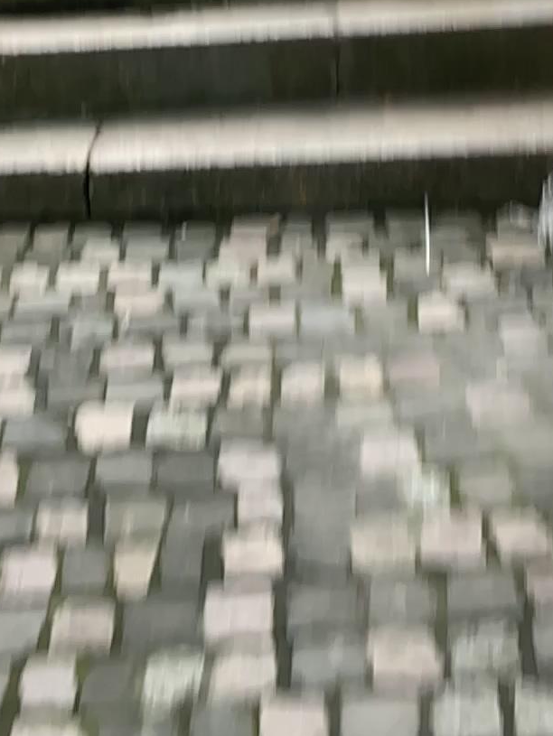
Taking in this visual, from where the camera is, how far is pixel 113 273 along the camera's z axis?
107 inches

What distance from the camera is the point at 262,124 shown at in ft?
9.89

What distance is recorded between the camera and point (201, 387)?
2.37 meters

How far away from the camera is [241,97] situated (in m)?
3.09

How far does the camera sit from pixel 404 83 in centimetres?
312

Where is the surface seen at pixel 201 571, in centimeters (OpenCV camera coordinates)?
(-10, 27, 201)

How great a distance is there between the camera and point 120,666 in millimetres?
1873

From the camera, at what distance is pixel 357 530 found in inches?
81.1

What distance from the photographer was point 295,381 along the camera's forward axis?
2378 mm

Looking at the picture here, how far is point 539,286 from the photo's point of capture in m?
2.59
